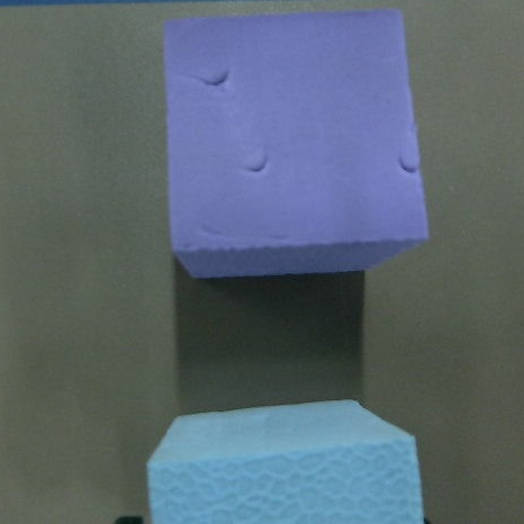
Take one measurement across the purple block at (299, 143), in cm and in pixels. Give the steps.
True size ≈ 6.1 cm
Edge pixels: (169, 149), (416, 138)
Size in pixels = sqrt((416 - 169)^2 + (149 - 138)^2) = 247 px
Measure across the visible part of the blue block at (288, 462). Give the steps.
True size ≈ 5.7 cm
Edge pixels: (148, 462), (416, 462)
Size in pixels = 416 - 148 = 268 px
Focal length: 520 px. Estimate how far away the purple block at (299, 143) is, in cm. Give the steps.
Depth = focal length * true size / size in pixels = 520 * 6.1 / 247 = 12.8 cm
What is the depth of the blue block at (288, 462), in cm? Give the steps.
Depth = focal length * true size / size in pixels = 520 * 5.7 / 268 = 11.1 cm
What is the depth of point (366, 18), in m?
0.133
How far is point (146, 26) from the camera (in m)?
0.198
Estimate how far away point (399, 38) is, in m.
0.132
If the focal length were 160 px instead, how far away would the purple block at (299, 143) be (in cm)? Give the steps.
Depth = focal length * true size / size in pixels = 160 * 6.1 / 247 = 4.0 cm
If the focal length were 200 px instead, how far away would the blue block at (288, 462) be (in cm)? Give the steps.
Depth = focal length * true size / size in pixels = 200 * 5.7 / 268 = 4.3 cm
